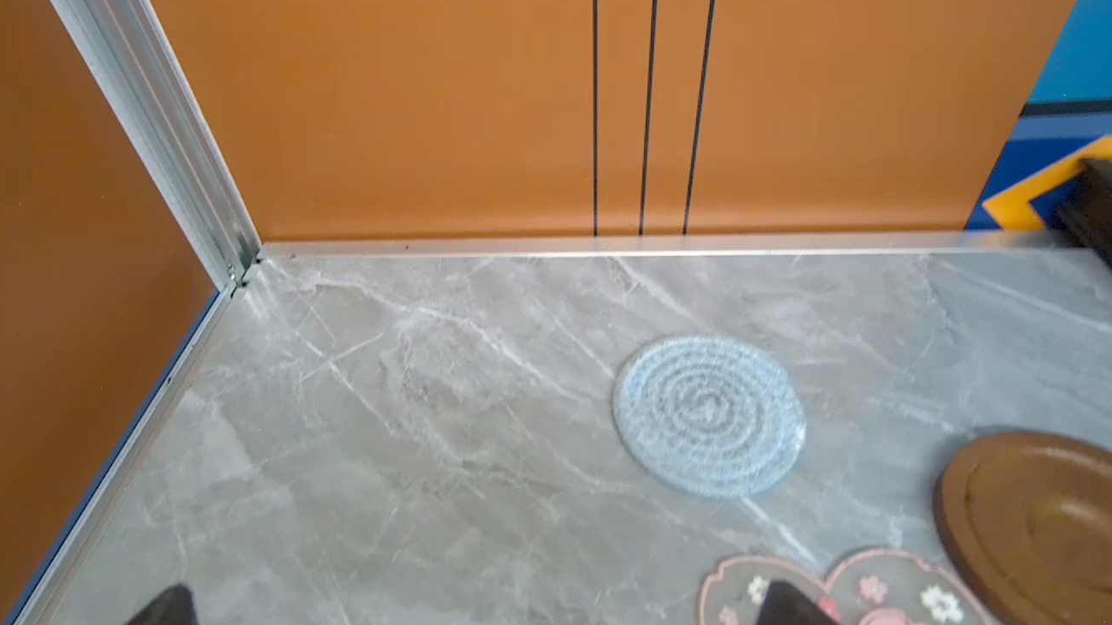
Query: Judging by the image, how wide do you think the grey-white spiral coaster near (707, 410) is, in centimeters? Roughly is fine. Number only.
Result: 10
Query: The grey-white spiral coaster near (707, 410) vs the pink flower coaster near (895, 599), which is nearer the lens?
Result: pink flower coaster
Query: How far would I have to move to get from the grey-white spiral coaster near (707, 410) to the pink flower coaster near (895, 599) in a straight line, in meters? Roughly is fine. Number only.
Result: 0.11
